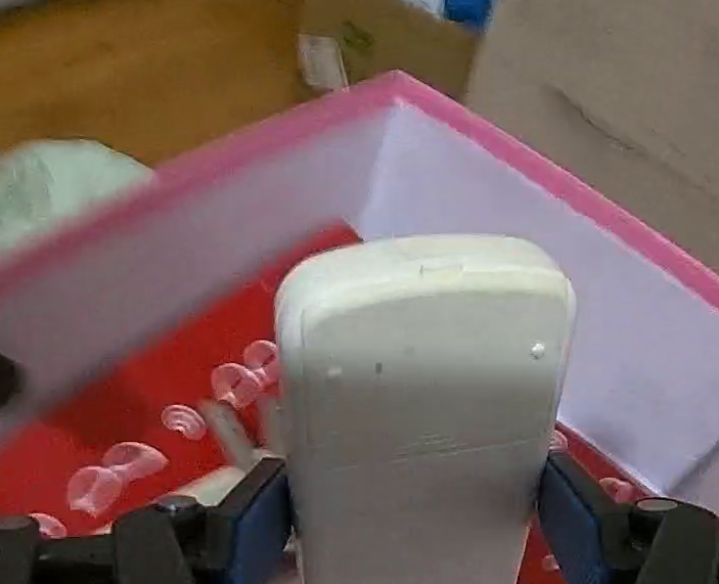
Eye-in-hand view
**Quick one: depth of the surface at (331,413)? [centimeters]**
11.4 cm

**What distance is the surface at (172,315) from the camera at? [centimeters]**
29.0 cm

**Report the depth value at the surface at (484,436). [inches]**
4.7 in

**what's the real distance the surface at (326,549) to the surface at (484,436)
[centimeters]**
3.4 cm

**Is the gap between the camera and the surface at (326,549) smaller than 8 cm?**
no

